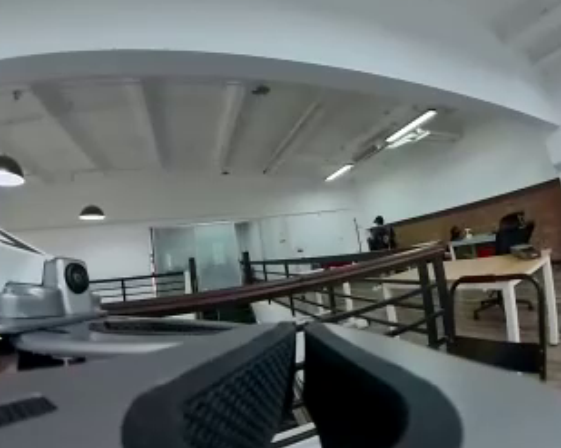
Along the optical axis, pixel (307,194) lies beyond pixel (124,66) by six hundred three centimetres.
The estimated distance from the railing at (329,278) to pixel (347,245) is six hundred centimetres.
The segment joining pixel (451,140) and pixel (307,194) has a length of three hundred seventy-four centimetres.
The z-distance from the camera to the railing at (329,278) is one hundred twenty-five centimetres.
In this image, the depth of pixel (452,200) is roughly four hundred seventy-seven centimetres.
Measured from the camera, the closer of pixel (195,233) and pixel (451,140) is pixel (451,140).
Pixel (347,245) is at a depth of seven hundred five centimetres.
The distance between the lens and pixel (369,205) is seven hundred twenty-two centimetres.
